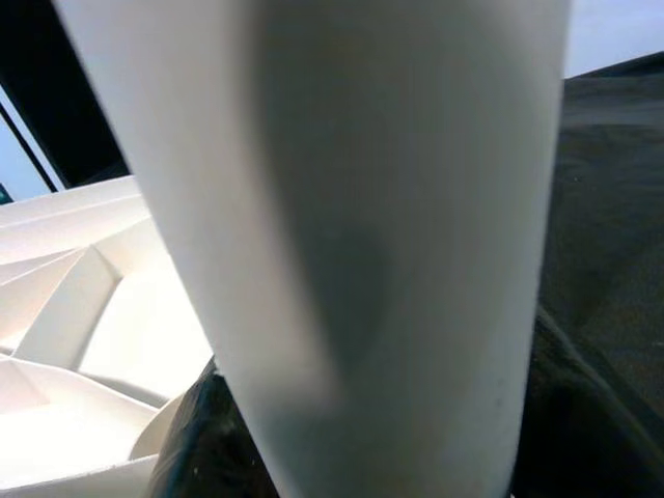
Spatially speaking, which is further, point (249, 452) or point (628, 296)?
point (628, 296)

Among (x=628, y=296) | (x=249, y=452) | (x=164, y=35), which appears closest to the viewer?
(x=164, y=35)

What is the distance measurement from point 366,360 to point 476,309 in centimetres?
1.5

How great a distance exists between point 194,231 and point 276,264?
0.036 ft

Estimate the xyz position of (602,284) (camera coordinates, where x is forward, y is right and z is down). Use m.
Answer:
(0.265, 0.171, 0.026)

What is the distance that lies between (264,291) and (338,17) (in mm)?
30

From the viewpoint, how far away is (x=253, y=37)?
0.121 ft

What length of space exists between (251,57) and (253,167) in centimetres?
1.0

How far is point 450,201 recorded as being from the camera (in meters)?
0.045

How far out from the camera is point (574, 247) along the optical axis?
0.300 meters

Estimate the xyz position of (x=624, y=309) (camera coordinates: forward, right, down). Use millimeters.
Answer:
(245, 171, 39)

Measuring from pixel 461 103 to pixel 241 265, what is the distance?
0.097ft

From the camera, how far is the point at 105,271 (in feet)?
0.977

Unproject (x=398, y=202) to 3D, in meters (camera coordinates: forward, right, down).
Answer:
(0.044, 0.007, -0.004)

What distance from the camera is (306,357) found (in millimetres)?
53

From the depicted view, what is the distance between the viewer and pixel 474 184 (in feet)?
0.149

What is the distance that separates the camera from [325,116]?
4.0 cm

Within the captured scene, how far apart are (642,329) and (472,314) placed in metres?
0.241

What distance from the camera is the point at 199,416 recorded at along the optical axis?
2.46 inches

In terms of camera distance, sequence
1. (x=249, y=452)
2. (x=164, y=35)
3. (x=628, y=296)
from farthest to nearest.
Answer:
(x=628, y=296), (x=249, y=452), (x=164, y=35)

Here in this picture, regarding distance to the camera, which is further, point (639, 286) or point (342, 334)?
point (639, 286)

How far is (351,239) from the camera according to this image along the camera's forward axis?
0.148ft

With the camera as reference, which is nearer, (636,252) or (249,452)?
(249,452)
